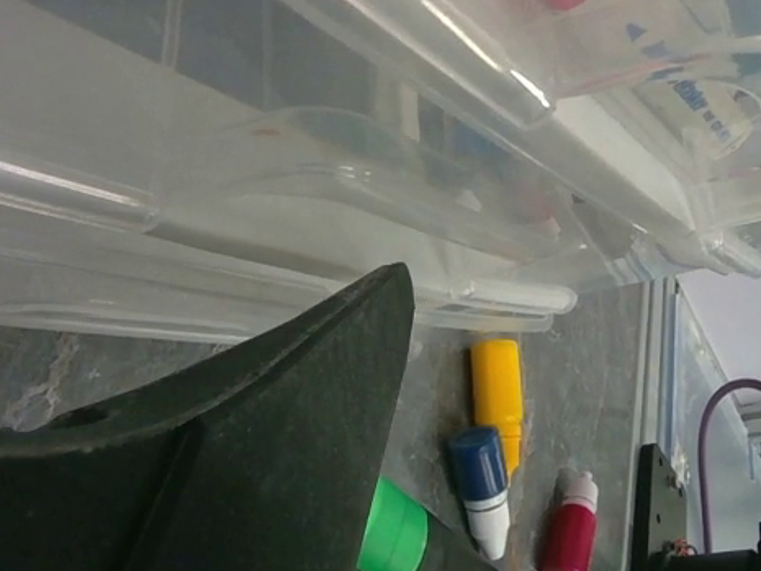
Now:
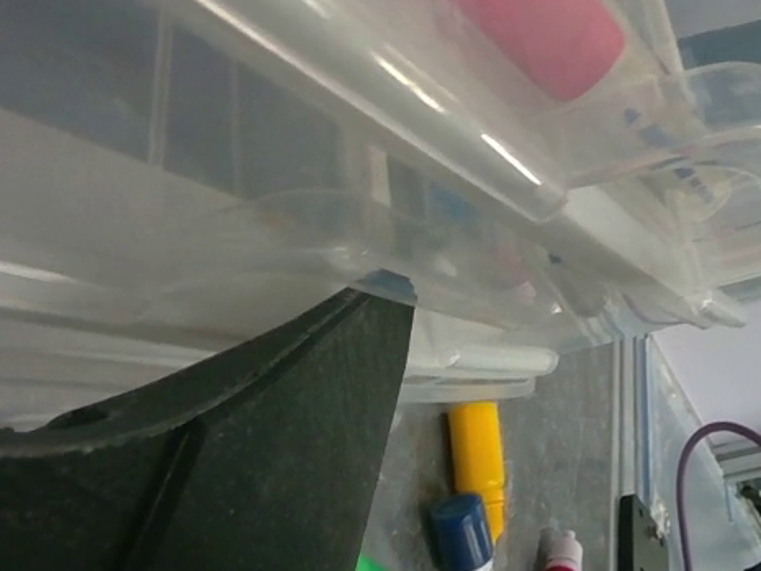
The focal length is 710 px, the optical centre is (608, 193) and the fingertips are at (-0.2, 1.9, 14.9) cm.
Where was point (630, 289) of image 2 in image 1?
[648, 225]
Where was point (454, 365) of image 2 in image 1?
[470, 297]
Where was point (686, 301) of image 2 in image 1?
[698, 239]
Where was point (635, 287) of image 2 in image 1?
[651, 221]
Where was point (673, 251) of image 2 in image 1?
[686, 187]
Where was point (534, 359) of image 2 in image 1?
[555, 297]
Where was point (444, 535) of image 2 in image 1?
[460, 463]
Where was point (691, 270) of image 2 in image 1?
[704, 210]
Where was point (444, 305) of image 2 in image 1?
[461, 235]
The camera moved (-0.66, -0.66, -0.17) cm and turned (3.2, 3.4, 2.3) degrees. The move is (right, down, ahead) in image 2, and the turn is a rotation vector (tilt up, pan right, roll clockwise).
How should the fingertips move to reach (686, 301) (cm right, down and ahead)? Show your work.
Same point in image 1: (698, 239)
Lens distortion: small
With the camera's turn undone = (698, 239) rotated by (-3.2, -3.4, -2.3) degrees = (658, 276)
Disparity in x = 658 − 686 = -28 px
Pixels from centre = 658 − 608 = 50 px
Depth = (focal length × move right − pixels from centre × move ahead) ÷ disparity = (710 × (-0.66) − 50 × (-0.17)) ÷ (-28) = (-468.6 − (-8.5)) ÷ (-28) = -460.1 ÷ (-28) = 16.4 cm
Right of the camera = (x − centre x) × depth ÷ focal length = (686 − 608) × 16.4 ÷ 710 = 1.8 cm
Down from the camera = (y − centre y) × depth ÷ focal length = (301 − 193) × 16.4 ÷ 710 = 2.5 cm
Offset = (right, down, depth) − fingertips = (1.8, 2.5, 16.4) − (-0.2, 1.9, 14.9) = (2.0, 0.6, 1.5) cm
Is that point where the fingertips would close? maybe
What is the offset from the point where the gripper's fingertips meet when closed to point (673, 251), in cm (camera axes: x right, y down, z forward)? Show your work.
Same point in image 1: (686, 187)
Lens distortion: small
With the camera's turn undone = (686, 187) rotated by (-3.2, -3.4, -2.3) degrees = (644, 224)
Disparity in x = 644 − 673 = -29 px
Pixels from centre = 644 − 608 = 36 px
Depth = (focal length × move right − pixels from centre × move ahead) ÷ disparity = (710 × (-0.66) − 36 × (-0.17)) ÷ (-29) = (-468.6 − (-6.12)) ÷ (-29) = -462.48 ÷ (-29) = 15.9 cm
Right of the camera = (x − centre x) × depth ÷ focal length = (673 − 608) × 15.9 ÷ 710 = 1.5 cm
Down from the camera = (y − centre y) × depth ÷ focal length = (251 − 193) × 15.9 ÷ 710 = 1.3 cm
Offset = (right, down, depth) − fingertips = (1.5, 1.3, 15.9) − (-0.2, 1.9, 14.9) = (1.7, -0.6, 1.0) cm
Is that point where the fingertips would close? maybe
